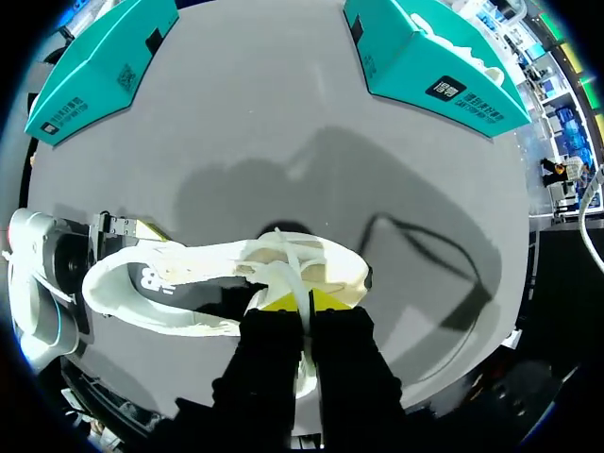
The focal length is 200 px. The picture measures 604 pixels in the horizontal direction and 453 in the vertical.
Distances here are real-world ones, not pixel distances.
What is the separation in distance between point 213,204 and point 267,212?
2.58 inches

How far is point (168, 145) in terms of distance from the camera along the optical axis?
8.30 inches

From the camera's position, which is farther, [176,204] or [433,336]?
[433,336]

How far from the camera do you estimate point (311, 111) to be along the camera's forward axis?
238 mm

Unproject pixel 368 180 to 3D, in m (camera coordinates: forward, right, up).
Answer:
(0.243, 0.082, 0.048)

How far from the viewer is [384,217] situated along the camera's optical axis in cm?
24.4

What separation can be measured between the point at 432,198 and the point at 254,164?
0.258m

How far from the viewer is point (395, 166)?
0.250 meters

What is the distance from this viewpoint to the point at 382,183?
0.246 meters

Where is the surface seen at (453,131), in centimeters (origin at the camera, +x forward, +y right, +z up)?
(27.5, 28.4, 16.5)

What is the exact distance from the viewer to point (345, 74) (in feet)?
0.817

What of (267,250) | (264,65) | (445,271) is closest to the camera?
(267,250)

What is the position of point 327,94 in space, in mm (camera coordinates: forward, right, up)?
(243, 32, 174)

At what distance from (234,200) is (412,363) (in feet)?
1.271

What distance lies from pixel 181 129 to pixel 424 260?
0.388 meters

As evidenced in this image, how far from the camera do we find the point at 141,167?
204 mm

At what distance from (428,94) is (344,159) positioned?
18.8 cm

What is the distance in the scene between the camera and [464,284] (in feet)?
0.863

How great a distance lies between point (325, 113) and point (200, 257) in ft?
0.741

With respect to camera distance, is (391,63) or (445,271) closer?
(391,63)

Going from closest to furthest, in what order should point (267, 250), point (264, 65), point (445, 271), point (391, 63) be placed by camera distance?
point (267, 250) < point (391, 63) < point (264, 65) < point (445, 271)

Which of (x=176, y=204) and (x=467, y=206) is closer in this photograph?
(x=176, y=204)

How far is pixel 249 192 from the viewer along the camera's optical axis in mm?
224
